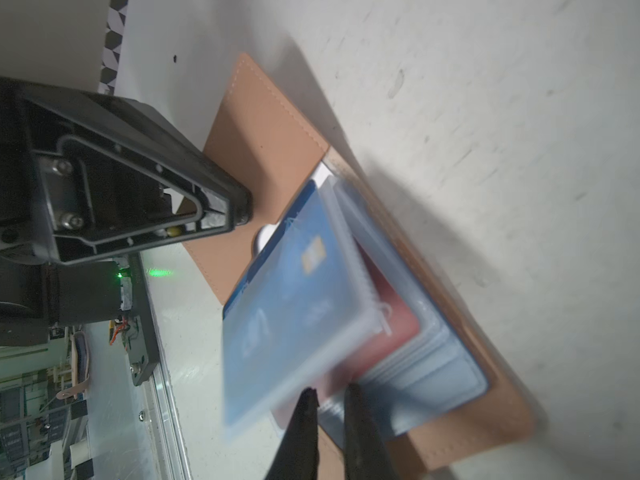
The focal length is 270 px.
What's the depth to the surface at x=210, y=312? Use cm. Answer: approx. 17.7 cm
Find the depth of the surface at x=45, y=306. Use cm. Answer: approx. 23.7 cm
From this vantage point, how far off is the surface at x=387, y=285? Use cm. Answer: approx. 8.7 cm
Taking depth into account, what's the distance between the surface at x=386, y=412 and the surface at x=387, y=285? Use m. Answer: approx. 0.038 m
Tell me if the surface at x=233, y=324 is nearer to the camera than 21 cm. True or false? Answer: true
